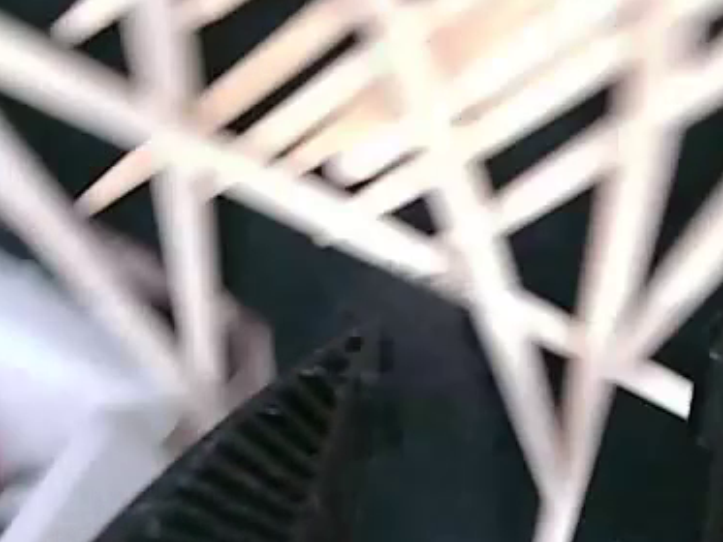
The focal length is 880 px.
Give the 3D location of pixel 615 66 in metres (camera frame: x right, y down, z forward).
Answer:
(0.035, -0.028, 0.117)

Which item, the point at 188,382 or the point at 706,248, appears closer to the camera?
the point at 706,248

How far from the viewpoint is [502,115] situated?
126 mm

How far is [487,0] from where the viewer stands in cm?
11.7

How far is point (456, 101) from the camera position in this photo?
12.6cm

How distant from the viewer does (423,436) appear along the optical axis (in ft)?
0.547

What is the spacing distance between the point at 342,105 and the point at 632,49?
4.3 cm

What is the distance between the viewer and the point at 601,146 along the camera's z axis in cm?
12.5

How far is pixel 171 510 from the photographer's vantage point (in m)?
0.097

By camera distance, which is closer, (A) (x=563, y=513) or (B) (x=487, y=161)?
(B) (x=487, y=161)

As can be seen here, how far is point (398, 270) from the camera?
0.146 meters

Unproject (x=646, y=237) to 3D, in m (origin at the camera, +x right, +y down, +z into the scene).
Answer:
(0.044, -0.005, 0.132)

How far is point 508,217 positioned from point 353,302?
0.107ft

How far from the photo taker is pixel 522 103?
124 millimetres

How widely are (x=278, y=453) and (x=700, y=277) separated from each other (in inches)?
2.83

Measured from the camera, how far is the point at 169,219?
0.150 meters

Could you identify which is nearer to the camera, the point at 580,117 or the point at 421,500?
the point at 580,117

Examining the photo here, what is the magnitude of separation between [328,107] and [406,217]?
22mm

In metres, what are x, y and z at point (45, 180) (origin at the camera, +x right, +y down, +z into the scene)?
(-0.052, -0.015, 0.152)

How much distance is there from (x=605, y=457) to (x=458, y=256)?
5.0 cm
